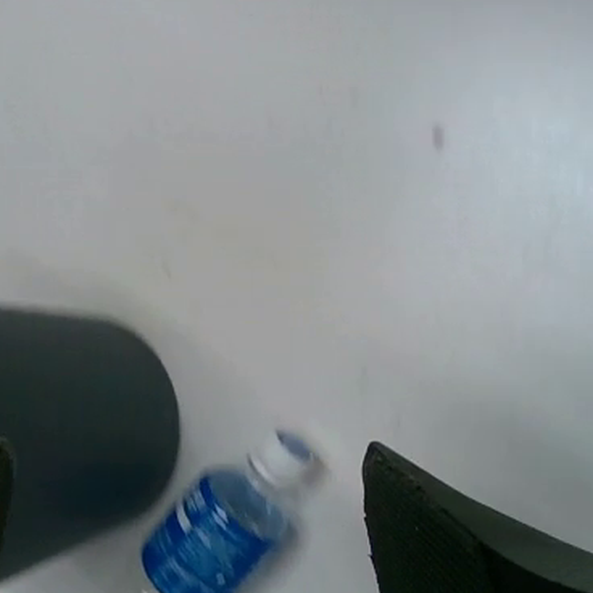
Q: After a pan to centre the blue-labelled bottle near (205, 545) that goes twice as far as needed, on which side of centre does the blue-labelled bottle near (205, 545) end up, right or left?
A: right
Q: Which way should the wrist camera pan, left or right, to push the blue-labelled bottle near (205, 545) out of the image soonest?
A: right
